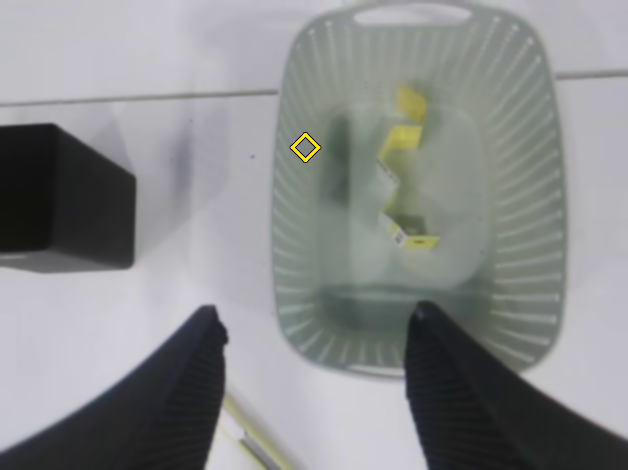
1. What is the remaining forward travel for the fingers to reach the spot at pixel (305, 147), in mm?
225 millimetres
